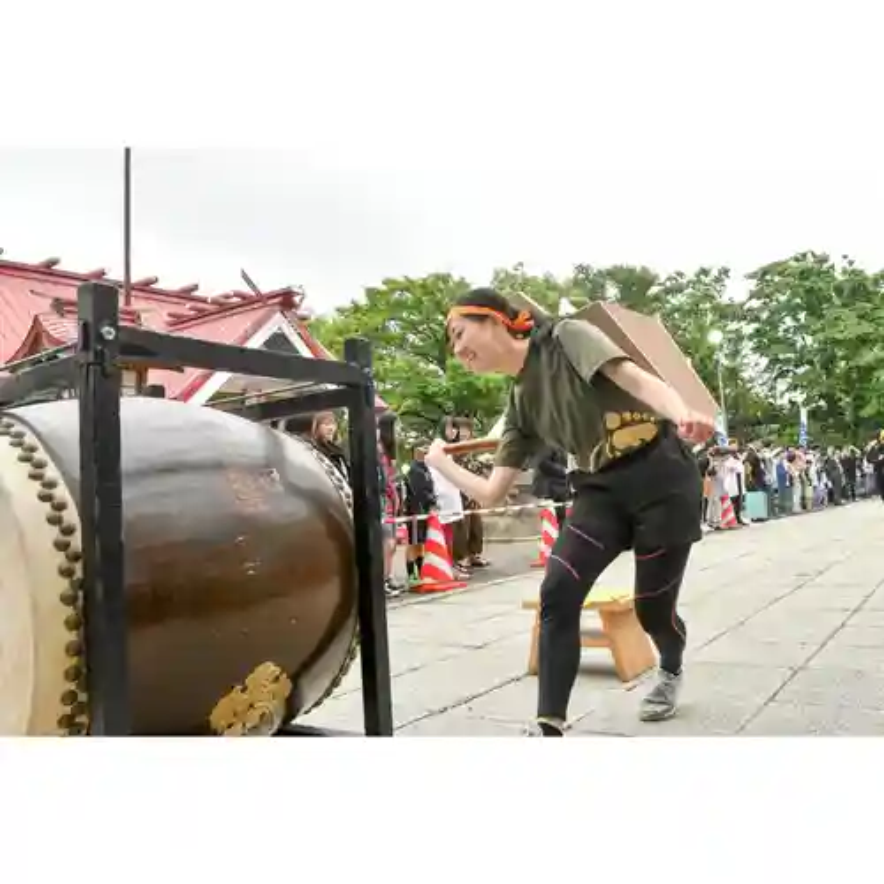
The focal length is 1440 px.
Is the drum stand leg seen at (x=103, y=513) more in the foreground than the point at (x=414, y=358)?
yep
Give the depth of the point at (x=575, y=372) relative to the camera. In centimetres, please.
523.4 centimetres
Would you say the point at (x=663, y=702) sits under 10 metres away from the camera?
yep
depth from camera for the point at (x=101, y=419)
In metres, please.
4.093 metres
